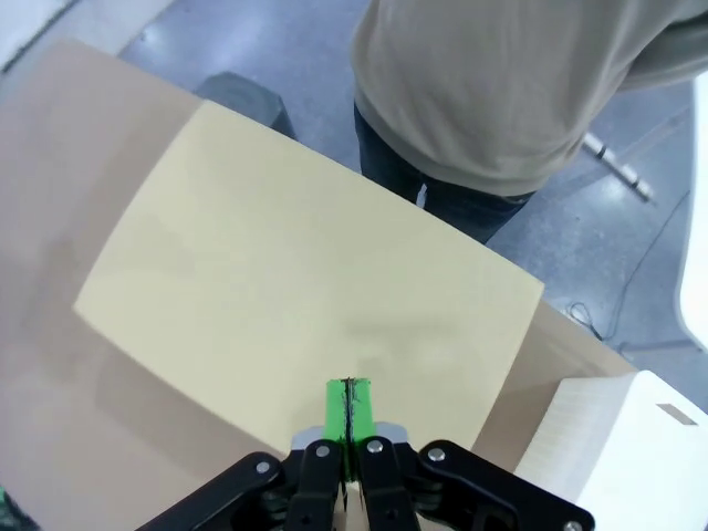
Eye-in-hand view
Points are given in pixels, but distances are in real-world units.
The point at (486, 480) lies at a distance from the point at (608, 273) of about 166 cm.
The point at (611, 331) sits 136 cm from the camera.
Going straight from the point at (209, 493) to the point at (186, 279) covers 23 cm.
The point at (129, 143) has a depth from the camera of 43 cm.
